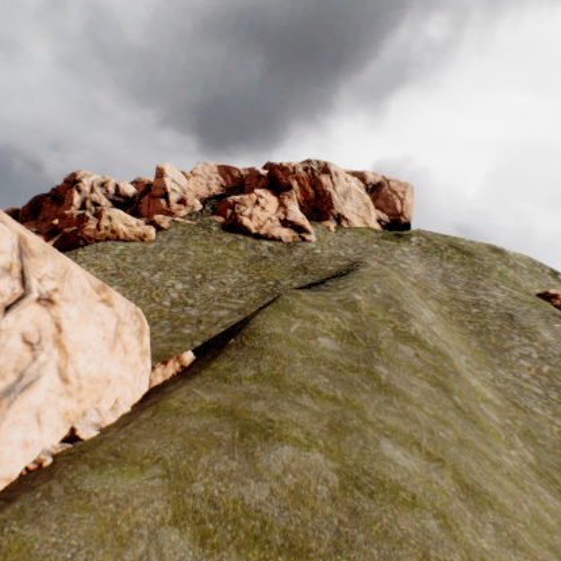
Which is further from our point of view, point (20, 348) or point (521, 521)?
point (521, 521)

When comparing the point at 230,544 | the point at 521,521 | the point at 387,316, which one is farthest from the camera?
the point at 387,316

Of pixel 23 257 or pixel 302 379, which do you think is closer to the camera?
pixel 23 257

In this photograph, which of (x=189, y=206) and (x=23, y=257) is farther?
(x=189, y=206)

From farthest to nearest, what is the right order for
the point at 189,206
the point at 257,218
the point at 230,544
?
the point at 189,206
the point at 257,218
the point at 230,544

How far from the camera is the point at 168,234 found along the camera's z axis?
52.5 m

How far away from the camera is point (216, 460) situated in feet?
39.0

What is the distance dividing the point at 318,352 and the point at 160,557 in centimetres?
1194

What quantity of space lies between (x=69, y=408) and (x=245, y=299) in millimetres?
23933

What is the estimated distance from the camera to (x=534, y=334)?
37.1m

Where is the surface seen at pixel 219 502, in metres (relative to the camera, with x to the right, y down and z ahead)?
(-1.45, 5.08, 10.79)

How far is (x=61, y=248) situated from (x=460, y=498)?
4523 cm

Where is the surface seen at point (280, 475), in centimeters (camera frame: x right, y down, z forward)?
(-4, 487, 1180)

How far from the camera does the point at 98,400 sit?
49.0 feet

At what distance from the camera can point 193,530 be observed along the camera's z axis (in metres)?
10.0

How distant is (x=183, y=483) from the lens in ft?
36.1

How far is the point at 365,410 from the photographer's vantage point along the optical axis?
1607cm

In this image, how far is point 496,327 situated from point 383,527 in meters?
30.8

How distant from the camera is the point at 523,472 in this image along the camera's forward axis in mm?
18140

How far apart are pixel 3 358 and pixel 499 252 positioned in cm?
6920

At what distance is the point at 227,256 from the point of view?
48824 mm

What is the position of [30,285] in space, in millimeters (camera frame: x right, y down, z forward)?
(-7127, 123, 12068)

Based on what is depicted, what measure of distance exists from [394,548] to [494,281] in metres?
50.8
